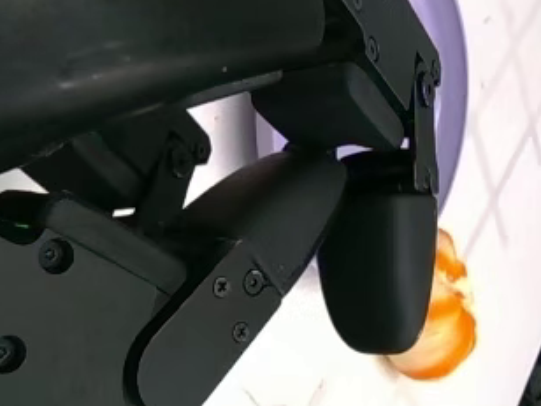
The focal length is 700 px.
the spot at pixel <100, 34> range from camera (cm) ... 6.9
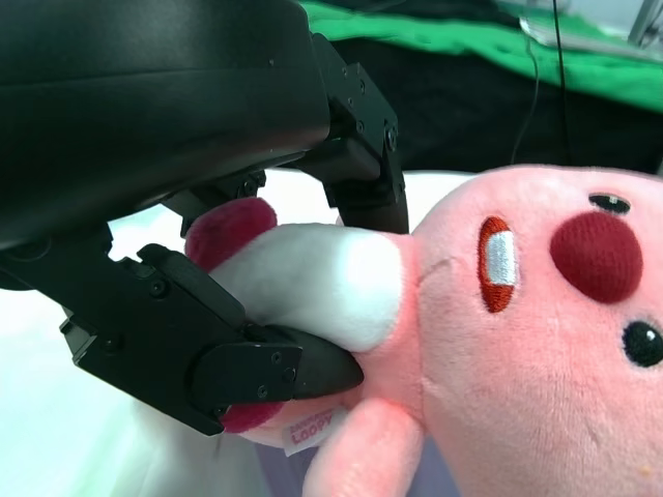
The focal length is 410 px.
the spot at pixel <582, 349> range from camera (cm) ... 8.1
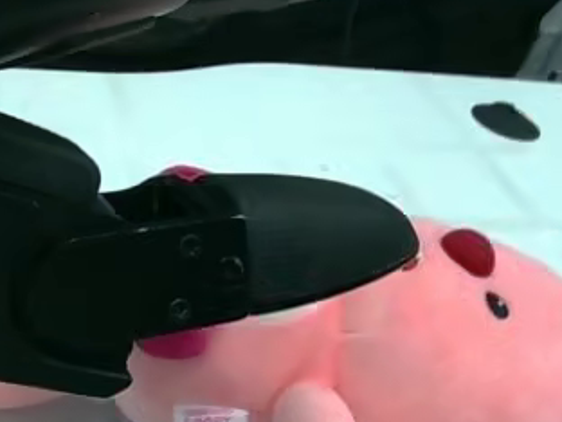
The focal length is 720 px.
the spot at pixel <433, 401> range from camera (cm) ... 23.8
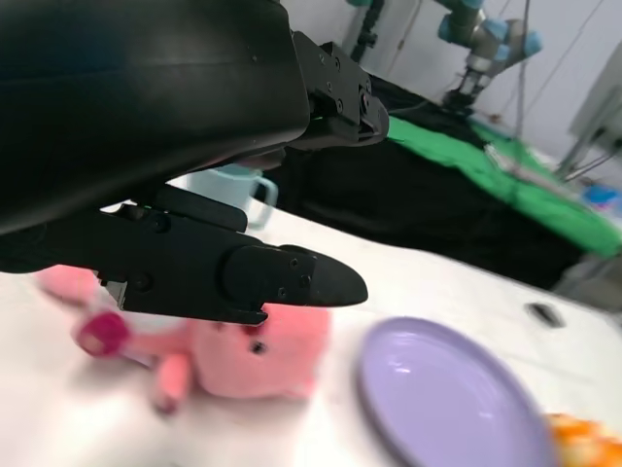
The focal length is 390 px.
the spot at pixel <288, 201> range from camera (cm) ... 103.5
